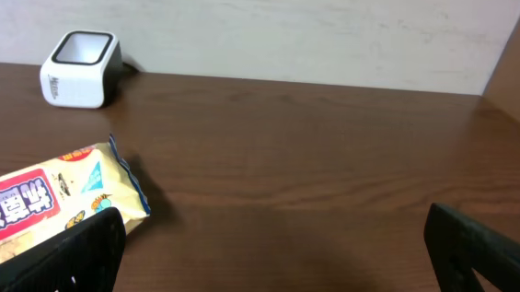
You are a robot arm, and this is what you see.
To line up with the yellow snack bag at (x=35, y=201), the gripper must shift left.
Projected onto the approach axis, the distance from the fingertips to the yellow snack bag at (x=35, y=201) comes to 110 millimeters.
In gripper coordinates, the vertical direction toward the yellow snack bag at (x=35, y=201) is down.
